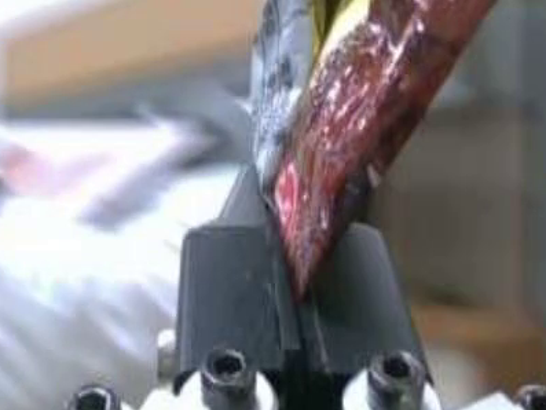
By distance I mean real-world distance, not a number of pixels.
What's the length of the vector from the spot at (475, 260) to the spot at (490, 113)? 0.24 m.
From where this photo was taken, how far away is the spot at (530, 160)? 1.43 m.
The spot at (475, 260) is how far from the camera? 1.51 m.
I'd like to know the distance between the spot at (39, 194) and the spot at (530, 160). 1.08 m.
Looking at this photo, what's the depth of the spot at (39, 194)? 1.52 m.
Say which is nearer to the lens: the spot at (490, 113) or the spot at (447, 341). The spot at (447, 341).
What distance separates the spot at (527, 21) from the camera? 1.43 m.
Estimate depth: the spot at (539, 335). 1.41 m.
